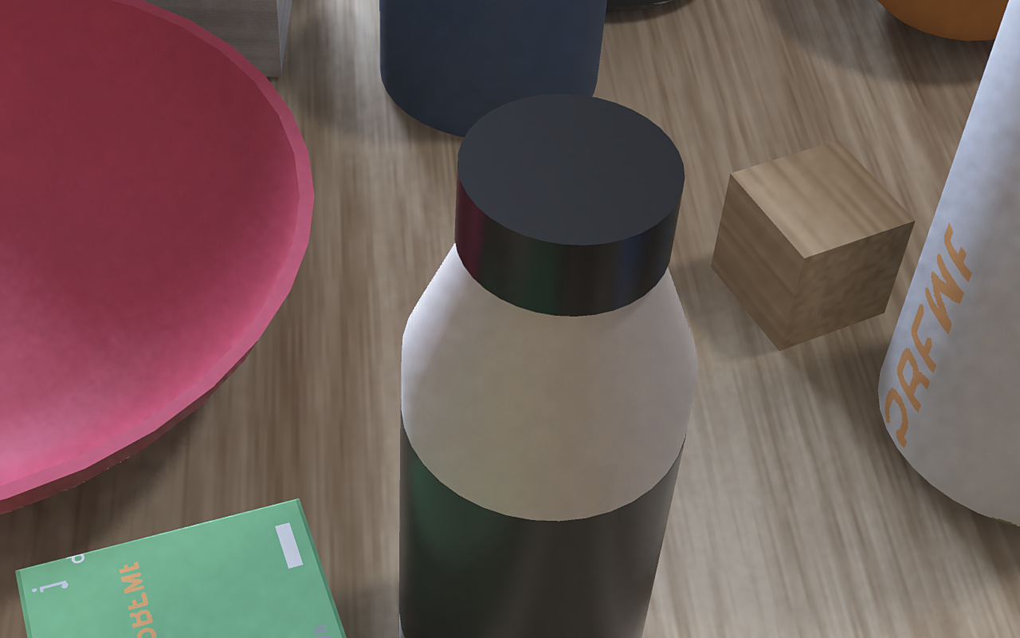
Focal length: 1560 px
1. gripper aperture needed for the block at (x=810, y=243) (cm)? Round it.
5
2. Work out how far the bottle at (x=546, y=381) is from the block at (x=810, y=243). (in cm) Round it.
14
